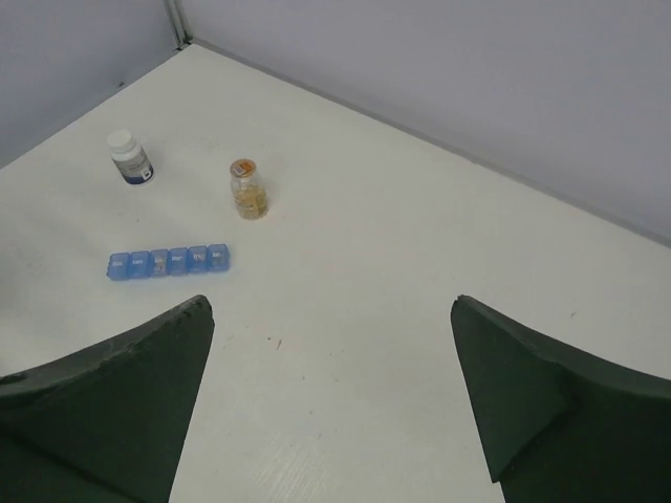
Between point (139, 104) and point (372, 296), the greater distance from the camera belongs to point (139, 104).
The distance from point (413, 26) to point (372, 296) is 43 cm.
Comparing point (377, 43) with point (36, 345), the object at greater depth is point (377, 43).
